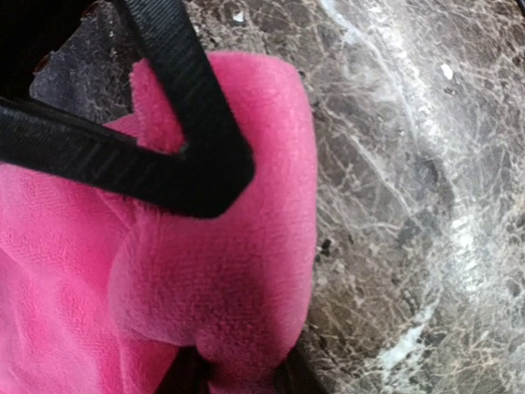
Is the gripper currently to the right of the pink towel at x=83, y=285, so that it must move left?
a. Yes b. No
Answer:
a.
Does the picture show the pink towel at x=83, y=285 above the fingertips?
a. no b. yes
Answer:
b.
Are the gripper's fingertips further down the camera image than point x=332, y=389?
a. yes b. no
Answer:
b.
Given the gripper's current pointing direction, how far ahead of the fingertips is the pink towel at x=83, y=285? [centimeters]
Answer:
1.8 cm
